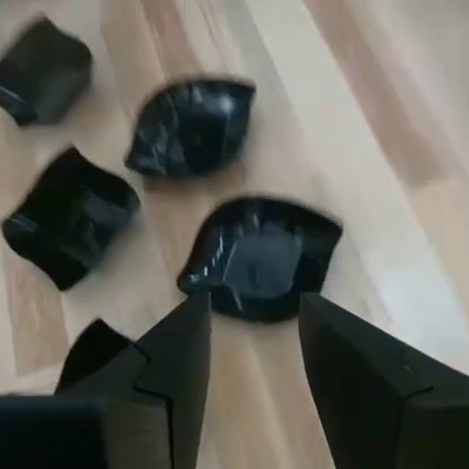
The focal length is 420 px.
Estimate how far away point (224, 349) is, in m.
0.297
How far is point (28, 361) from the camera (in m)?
0.330
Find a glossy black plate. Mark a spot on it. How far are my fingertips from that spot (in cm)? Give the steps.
Where the fingertips would meet: pixel (256, 307), depth ≈ 10.9 cm
Glossy black plate: pixel (265, 242), depth ≈ 27.6 cm
Forward = object depth - fingertip depth = 27.6 - 10.9 = 16.7 cm
Right of the fingertips ≈ 2.2 cm
Down from the fingertips ≈ -1.4 cm
Total distance = sqrt(forward^2 + right^2 + down^2) = sqrt(16.7^2 + 2.2^2 + (-1.4)^2) = 16.9 cm
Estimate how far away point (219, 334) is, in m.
0.301
